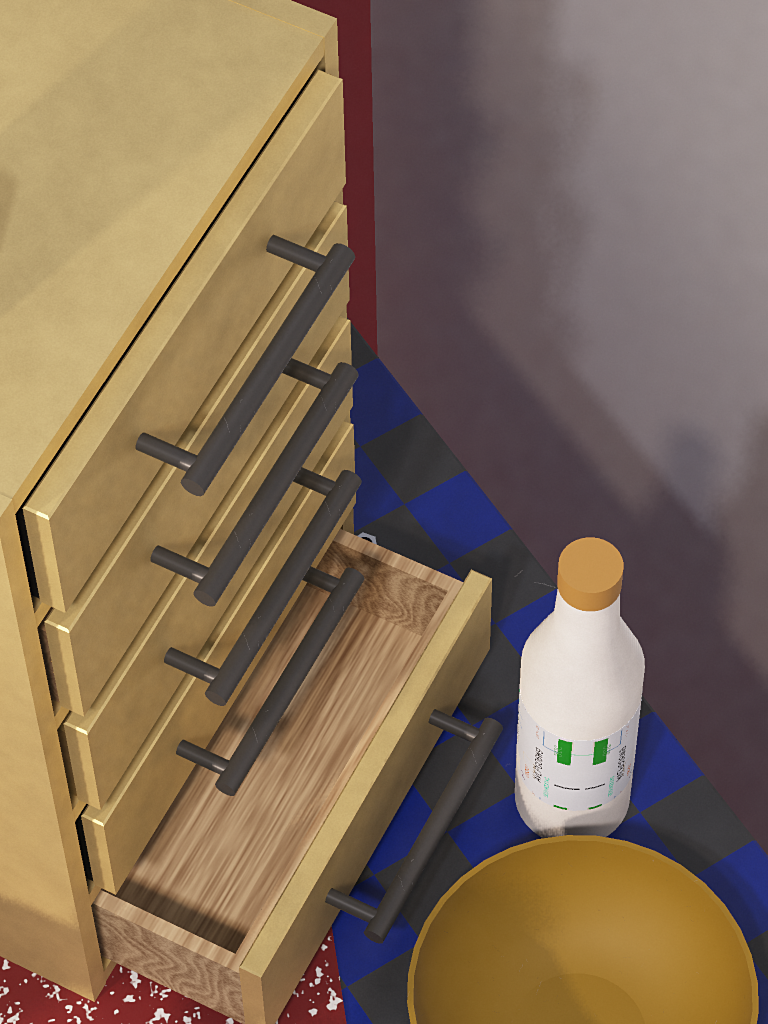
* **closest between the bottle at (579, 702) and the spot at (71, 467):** the spot at (71, 467)
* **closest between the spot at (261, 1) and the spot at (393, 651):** the spot at (261, 1)
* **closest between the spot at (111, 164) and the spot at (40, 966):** the spot at (111, 164)
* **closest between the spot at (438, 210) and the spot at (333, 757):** the spot at (333, 757)
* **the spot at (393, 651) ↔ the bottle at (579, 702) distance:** 0.19 metres
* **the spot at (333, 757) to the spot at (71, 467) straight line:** 0.45 metres
